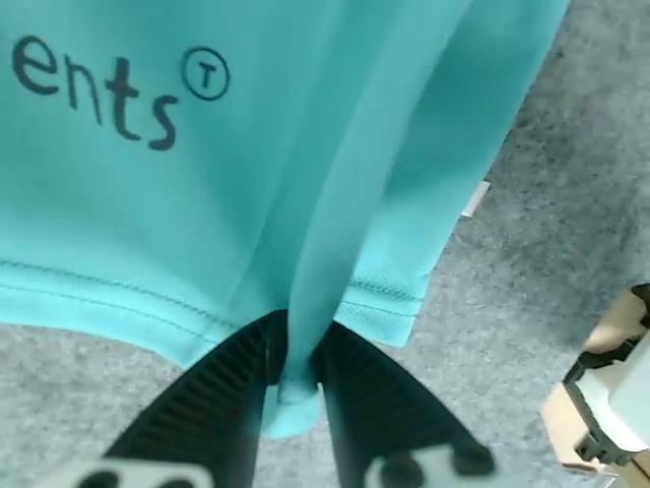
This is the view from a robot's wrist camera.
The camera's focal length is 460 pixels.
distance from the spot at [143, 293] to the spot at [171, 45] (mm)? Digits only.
71
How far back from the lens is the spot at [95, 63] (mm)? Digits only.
111
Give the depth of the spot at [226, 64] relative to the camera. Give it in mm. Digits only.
117
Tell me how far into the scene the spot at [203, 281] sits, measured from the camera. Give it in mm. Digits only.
142
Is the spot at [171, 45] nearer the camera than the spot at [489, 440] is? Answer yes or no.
Yes
